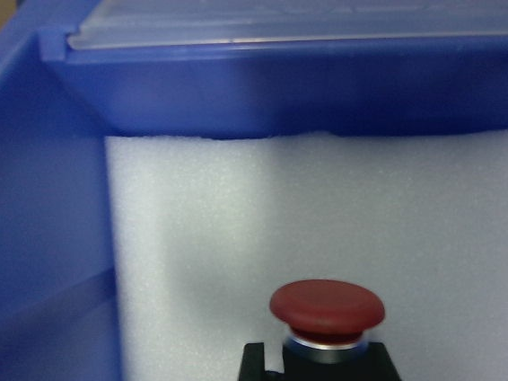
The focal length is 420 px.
- How much length does the red button have, in centimeters? No need to be exact. Reply in plain English.
- 4 cm end to end.
- From where this photo was taken, how far away is the red button, in centimeters? No need to be exact. Reply in plain English.
- 13 cm or so.
